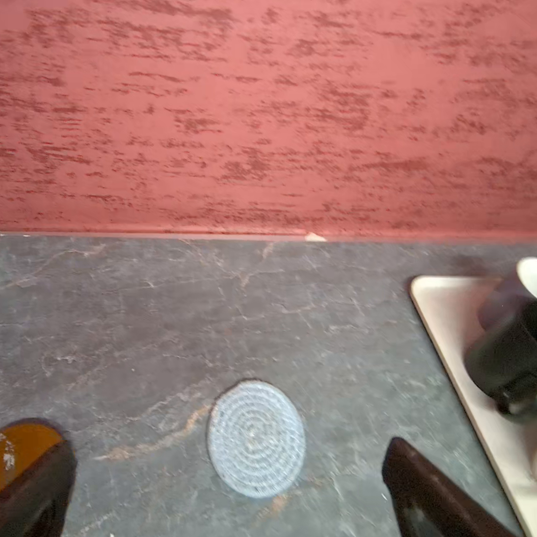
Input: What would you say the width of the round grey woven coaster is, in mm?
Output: Something like 105 mm.
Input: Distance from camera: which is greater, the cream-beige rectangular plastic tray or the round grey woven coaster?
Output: Farther: the cream-beige rectangular plastic tray
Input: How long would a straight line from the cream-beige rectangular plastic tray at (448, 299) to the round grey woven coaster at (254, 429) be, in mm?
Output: approx 354 mm
